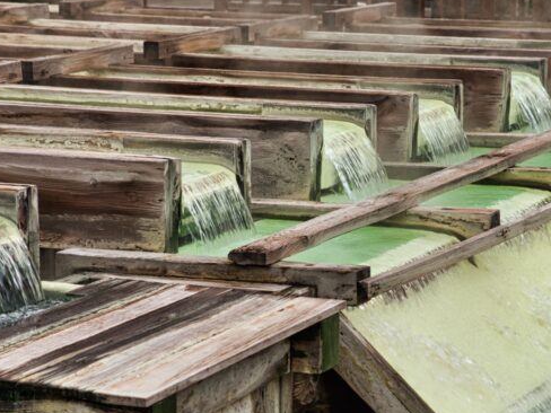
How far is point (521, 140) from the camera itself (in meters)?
9.32

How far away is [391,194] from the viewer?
729 cm

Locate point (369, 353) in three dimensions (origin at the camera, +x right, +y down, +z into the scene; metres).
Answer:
(0.35, 0.55, 5.78)

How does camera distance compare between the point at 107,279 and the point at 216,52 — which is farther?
the point at 216,52

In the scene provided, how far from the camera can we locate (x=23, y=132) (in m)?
7.26

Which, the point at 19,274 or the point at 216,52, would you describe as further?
the point at 216,52

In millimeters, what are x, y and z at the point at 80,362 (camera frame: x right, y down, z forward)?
(-590, 474, 4722)

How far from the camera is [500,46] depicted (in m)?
12.4

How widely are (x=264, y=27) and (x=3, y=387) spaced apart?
7997mm

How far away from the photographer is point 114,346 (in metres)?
4.91

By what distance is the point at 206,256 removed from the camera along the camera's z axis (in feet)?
20.1

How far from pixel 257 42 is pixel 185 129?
446cm

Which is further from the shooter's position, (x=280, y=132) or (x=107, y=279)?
(x=280, y=132)

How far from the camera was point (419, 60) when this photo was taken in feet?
36.3

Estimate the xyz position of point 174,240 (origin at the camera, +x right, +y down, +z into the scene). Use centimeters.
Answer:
(-42, 14, 649)

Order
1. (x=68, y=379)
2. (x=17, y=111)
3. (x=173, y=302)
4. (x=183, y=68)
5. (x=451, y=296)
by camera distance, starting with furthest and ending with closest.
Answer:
(x=183, y=68) > (x=17, y=111) > (x=451, y=296) > (x=173, y=302) > (x=68, y=379)

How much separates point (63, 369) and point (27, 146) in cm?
274

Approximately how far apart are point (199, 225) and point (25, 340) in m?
1.99

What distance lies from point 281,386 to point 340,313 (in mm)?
405

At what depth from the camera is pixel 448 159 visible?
9663 millimetres

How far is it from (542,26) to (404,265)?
26.4 ft

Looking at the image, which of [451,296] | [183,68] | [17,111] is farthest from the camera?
[183,68]

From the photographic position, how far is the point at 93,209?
6.53 meters
